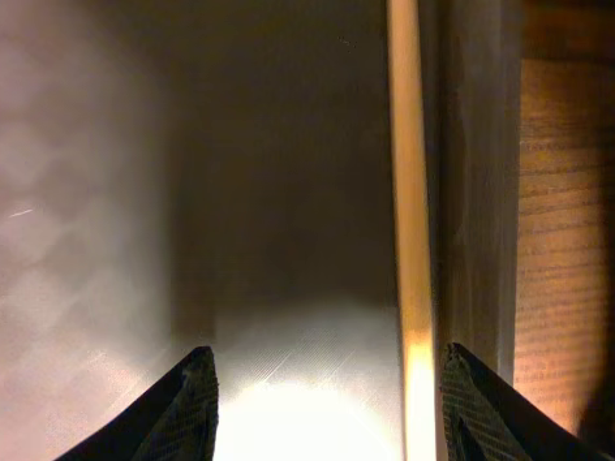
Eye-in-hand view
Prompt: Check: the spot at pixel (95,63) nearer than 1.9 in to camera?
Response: no

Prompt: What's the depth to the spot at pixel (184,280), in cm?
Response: Depth: 11.1 cm.

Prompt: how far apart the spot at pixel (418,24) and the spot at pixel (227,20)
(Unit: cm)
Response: I get 4.7 cm.

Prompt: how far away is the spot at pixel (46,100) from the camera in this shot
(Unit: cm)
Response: Around 10.5 cm.

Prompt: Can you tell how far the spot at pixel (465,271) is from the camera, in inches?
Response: Looks like 4.3 in.

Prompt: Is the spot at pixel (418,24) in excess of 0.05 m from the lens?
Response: yes

